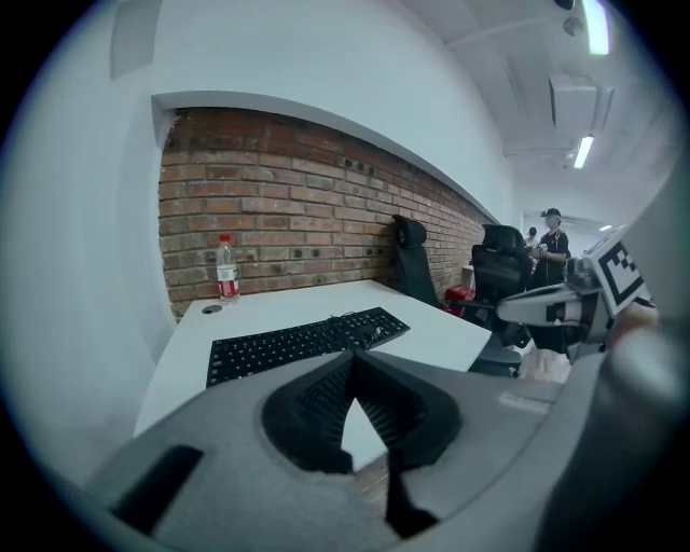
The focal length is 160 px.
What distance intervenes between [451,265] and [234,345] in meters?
1.678

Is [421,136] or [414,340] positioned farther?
[421,136]

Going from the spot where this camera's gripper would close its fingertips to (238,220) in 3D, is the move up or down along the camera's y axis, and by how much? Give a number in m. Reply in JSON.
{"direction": "up", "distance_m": 0.239}

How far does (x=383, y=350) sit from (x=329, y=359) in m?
0.274

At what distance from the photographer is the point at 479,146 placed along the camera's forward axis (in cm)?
111.3

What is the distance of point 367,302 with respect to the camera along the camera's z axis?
581mm

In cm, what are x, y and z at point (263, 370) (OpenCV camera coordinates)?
(-14.1, 16.0, 22.9)

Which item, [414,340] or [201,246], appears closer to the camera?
[414,340]

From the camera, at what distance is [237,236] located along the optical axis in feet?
1.633

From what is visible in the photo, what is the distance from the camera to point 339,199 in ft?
2.202

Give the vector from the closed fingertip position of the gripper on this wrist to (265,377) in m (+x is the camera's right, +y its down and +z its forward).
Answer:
(-0.051, 0.000, -0.039)

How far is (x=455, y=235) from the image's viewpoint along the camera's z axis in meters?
1.347

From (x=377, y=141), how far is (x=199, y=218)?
0.765 m

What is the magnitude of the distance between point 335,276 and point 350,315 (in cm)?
34.7

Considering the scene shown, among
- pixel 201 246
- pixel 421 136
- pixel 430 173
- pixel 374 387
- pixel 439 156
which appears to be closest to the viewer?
pixel 374 387

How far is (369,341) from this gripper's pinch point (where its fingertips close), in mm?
239

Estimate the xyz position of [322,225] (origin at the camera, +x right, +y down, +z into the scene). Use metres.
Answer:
(-0.109, -0.202, 0.661)

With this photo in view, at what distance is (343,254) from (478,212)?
1.956m

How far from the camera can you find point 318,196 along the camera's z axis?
24.42 inches

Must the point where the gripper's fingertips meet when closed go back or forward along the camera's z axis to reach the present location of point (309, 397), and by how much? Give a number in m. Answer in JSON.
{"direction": "back", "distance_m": 0.047}

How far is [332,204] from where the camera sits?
0.660m

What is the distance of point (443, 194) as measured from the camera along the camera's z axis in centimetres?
110.7

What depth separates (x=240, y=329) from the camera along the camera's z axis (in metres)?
0.359

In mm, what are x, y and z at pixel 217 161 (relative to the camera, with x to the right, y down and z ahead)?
(-441, -380, 392)

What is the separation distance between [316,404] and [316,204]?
0.667 m

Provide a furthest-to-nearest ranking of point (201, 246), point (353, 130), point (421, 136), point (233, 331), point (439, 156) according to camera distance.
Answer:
point (439, 156)
point (421, 136)
point (353, 130)
point (201, 246)
point (233, 331)
